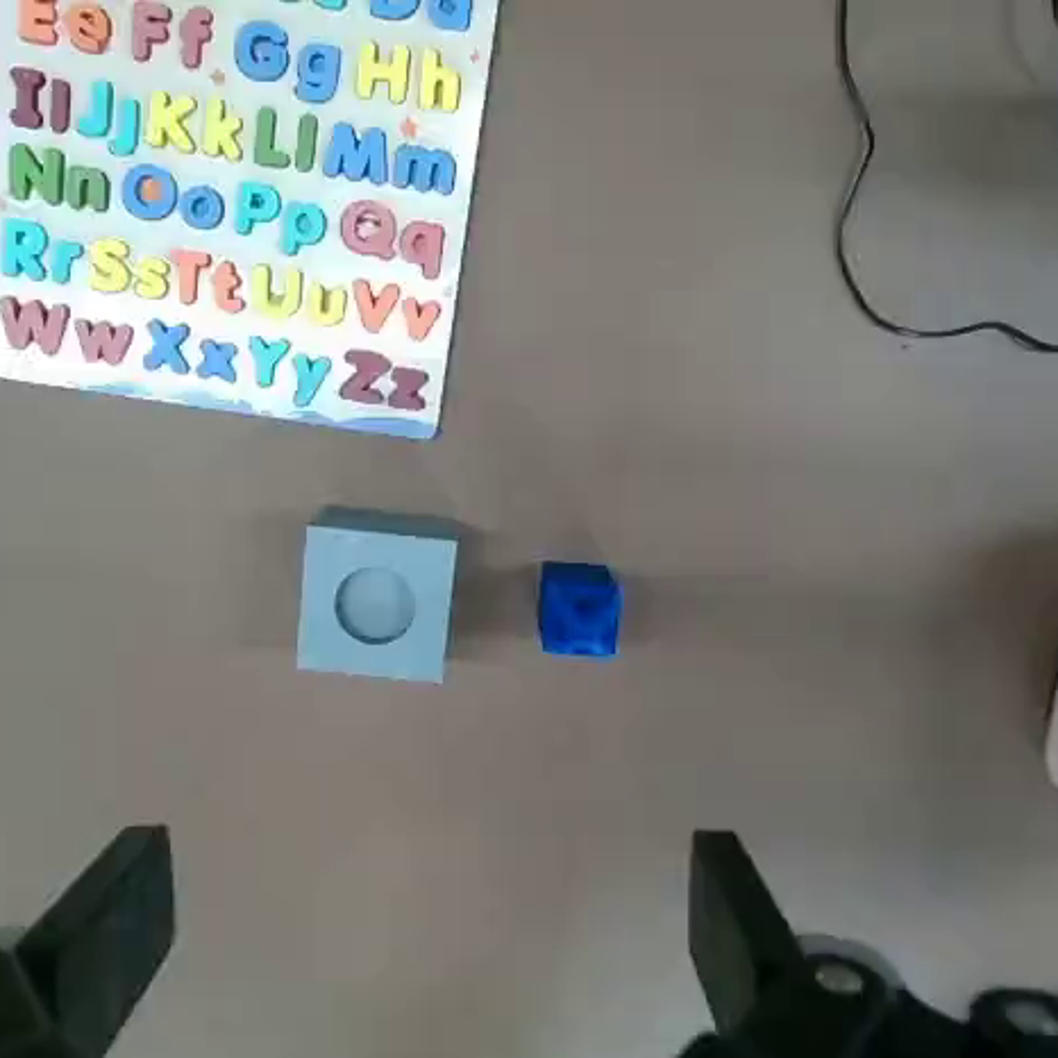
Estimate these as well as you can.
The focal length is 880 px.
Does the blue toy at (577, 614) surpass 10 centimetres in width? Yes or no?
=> no
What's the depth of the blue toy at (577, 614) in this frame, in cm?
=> 54 centimetres or so.
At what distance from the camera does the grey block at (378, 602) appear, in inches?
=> 21 inches or so.
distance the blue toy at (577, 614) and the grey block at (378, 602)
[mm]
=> About 122 millimetres, straight-line.
